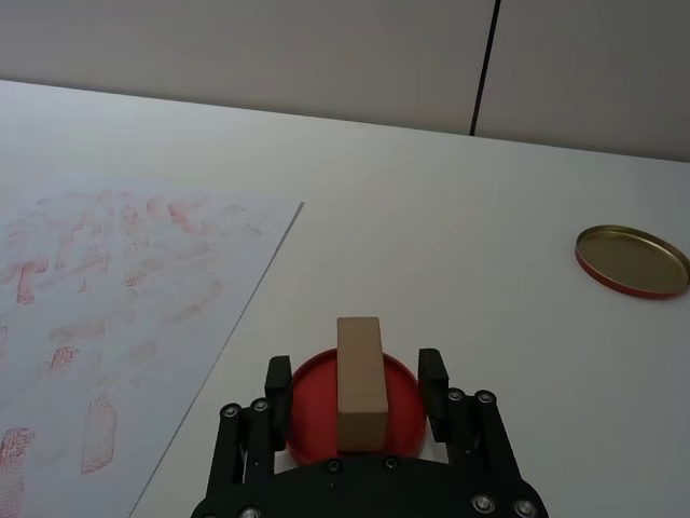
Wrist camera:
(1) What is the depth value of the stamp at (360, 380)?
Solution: Around 15.7 cm.
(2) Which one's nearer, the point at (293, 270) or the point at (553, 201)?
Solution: Closer: the point at (293, 270)
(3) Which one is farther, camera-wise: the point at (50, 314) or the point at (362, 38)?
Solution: The point at (362, 38) is further away.
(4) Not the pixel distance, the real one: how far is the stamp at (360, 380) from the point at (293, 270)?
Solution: Around 12.1 cm, point to point.
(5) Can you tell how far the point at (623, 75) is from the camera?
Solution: Depth: 34.1 cm.
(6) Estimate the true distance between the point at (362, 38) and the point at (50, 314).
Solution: 32.4 cm
